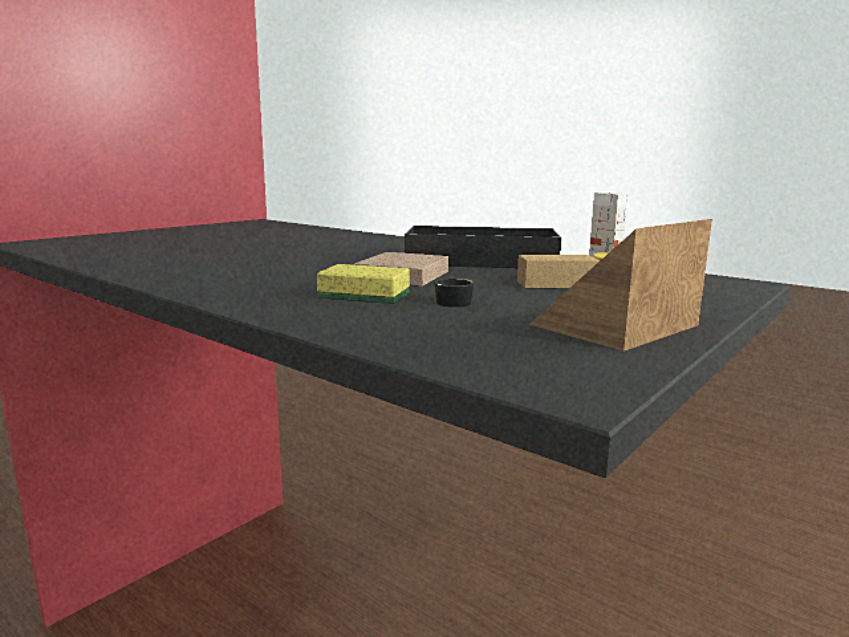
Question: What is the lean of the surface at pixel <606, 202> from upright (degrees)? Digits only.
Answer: 0

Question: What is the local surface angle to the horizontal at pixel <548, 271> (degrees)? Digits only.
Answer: 90

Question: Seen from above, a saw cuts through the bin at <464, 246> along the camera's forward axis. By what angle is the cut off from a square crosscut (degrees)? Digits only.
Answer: 5

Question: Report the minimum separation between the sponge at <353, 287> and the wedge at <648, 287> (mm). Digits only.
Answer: 152

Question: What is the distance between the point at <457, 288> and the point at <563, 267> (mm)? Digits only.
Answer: 166

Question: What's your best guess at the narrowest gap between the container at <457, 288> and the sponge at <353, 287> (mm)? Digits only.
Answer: 39

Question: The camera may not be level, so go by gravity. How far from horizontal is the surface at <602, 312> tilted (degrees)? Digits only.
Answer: 90

